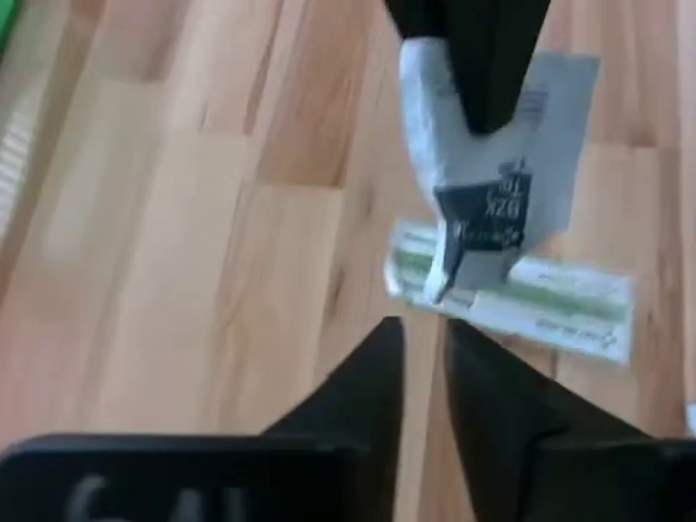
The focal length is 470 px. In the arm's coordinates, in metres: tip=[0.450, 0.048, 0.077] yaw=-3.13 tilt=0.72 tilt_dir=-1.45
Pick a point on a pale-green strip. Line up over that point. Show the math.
Pale-green strip: at (531, 296)
Going straight down, the gripper lands at: (434, 381)
Error right in the image ≈ 0.037 m
Error up in the image ≈ 0.030 m
Image right, in the arm's axes = (cos(yaw), sin(yaw)) = (cos(-3.13), sin(-3.13)) = (-1.000, -0.012)
Image up, in the arm's axes = (-sin(yaw), cos(yaw)) = (0.012, -1.000)
Move = error right × image right + error up × image up = 0.037 × (-1.000, -0.012) + 0.030 × (0.012, -1.000) = (-0.037, -0.030) m
Goal = tip + move = (0.450, 0.048) + (-0.037, -0.030) = (0.413, 0.018) m
Length of the move = √((-0.037)² + (-0.030)²) = 0.048 m
Lined up before moving (within 0.02 m)? 0.048 ≥ 0.02, so no
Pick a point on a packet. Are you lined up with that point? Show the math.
Packet: at (480, 231)
Going straight down, the gripper lands at: (434, 381)
Error right in the image ≈ 0.011 m
Error up in the image ≈ 0.021 m
Image right, in the arm's axes = (cos(yaw), sin(yaw)) = (cos(-3.13), sin(-3.13)) = (-1.000, -0.012)
Image up, in the arm's axes = (-sin(yaw), cos(yaw)) = (0.012, -1.000)
Move = error right × image right + error up × image up = 0.011 × (-1.000, -0.012) + 0.021 × (0.012, -1.000) = (-0.011, -0.021) m
Goal = tip + move = (0.450, 0.048) + (-0.011, -0.021) = (0.439, 0.027) m
Length of the move = √((-0.011)² + (-0.021)²) = 0.024 m
Lined up (within 0.02 m)? 0.024 ≥ 0.02, so no
